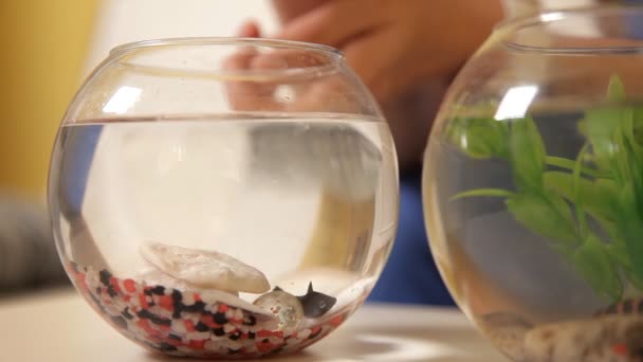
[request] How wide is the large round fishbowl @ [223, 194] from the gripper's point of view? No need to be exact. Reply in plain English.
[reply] Around 16 cm across.
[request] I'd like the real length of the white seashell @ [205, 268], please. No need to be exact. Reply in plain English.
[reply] I'd guess 6 cm.
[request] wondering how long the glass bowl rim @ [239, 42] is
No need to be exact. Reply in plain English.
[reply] That's around 11 cm.
